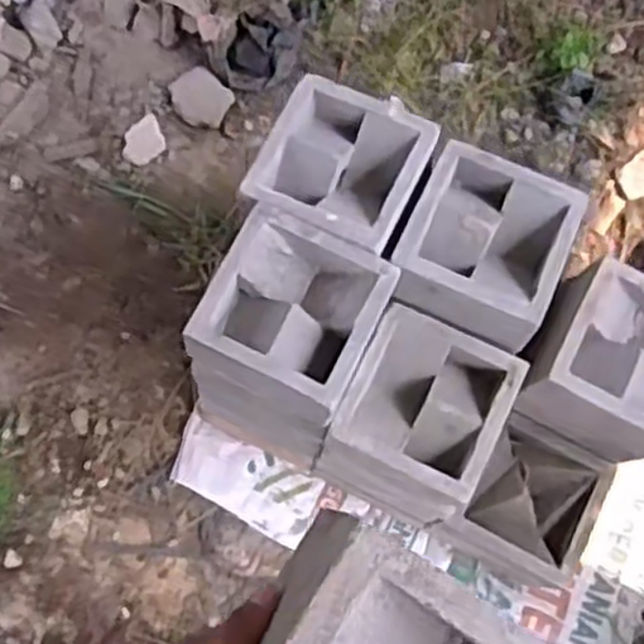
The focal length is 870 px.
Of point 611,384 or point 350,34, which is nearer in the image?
point 611,384

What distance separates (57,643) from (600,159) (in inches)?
50.54

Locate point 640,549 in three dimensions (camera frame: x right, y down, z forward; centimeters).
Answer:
(53.0, 37.9, 147.1)

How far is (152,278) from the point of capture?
155.5 centimetres

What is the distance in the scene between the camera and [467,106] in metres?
1.709

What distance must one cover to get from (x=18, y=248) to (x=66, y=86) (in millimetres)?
367

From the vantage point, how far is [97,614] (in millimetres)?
1377

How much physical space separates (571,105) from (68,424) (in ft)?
3.627

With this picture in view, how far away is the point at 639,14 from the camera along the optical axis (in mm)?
1721

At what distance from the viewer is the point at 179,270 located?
1572mm

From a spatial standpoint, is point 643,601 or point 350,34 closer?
point 643,601

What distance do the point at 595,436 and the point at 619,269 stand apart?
23.7 cm

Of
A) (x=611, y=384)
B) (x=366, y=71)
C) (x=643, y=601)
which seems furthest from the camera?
(x=366, y=71)

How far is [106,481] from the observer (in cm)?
144.6

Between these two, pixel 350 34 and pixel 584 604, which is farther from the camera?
pixel 350 34

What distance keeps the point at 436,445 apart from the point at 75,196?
0.921 metres

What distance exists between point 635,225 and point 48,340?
1096 mm

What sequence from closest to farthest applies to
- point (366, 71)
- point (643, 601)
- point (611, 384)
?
point (611, 384) → point (643, 601) → point (366, 71)

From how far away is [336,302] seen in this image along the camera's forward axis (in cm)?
108.8

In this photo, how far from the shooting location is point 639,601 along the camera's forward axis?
1431 millimetres

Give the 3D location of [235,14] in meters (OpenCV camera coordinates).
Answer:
(-0.173, -0.610, 1.707)

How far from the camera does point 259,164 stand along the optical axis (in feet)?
3.652

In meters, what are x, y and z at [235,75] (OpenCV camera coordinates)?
(-0.171, -0.484, 1.689)
